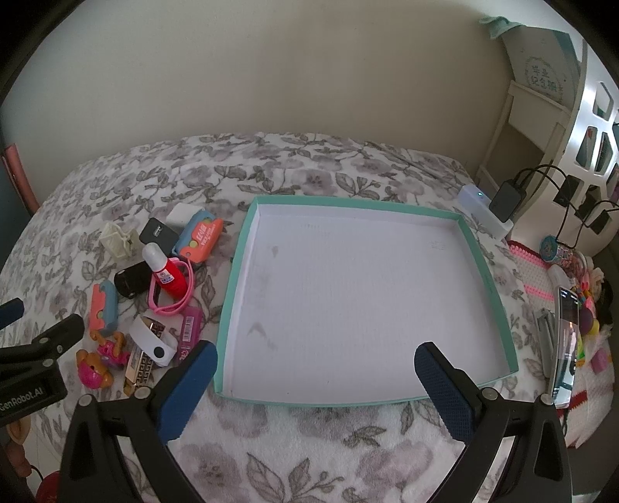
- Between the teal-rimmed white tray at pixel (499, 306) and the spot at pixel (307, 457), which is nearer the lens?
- The spot at pixel (307, 457).
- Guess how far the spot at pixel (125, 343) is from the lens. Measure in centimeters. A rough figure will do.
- 19 cm.
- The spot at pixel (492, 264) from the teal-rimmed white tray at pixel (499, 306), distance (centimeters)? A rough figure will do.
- 10 cm.
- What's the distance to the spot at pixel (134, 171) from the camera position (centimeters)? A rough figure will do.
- 40 cm.
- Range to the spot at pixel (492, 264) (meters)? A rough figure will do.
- 0.29 m.
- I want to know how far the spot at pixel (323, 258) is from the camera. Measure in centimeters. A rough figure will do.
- 27 cm.
